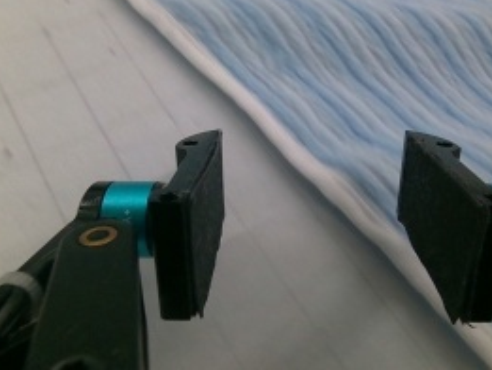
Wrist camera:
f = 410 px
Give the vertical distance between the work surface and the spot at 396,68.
0.0 cm
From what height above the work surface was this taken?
10.8 cm
